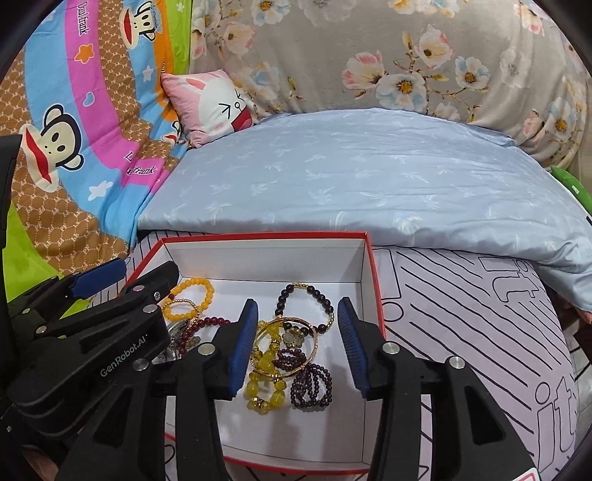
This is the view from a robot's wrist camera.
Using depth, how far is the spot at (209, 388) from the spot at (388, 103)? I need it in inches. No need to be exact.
Approx. 42 in
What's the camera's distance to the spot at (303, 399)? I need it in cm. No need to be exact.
Approx. 15 cm
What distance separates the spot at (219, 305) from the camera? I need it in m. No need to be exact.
Approx. 0.23 m
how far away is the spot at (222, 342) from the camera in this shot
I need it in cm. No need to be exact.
Approx. 8 cm
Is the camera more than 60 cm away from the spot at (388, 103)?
Yes
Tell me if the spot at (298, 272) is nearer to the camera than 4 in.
No
